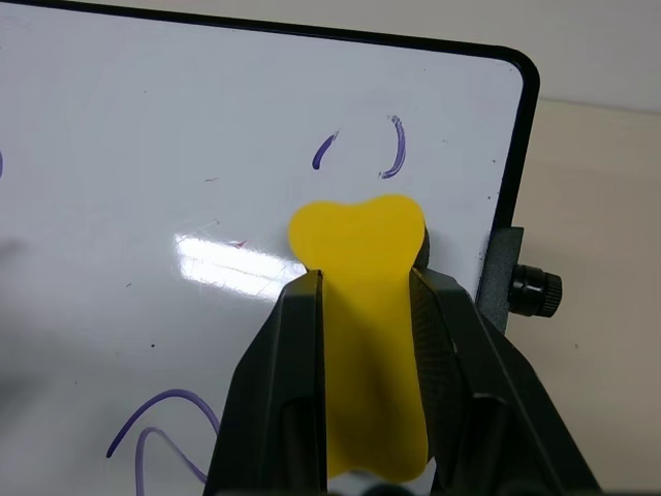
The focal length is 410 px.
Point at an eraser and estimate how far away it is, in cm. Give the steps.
Pixel: (362, 311)
Opposite edges: (356, 204), (359, 469)
Size in pixels = sqrt((359 - 356)**2 + (469 - 204)**2) = 265 px
Physical size ~ 6.5 cm
Depth = focal length * physical size / size in pixels = 410 * 6.5 / 265 = 10.1 cm
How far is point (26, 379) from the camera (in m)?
0.125
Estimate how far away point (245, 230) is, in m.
0.129
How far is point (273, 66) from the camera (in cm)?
14.6
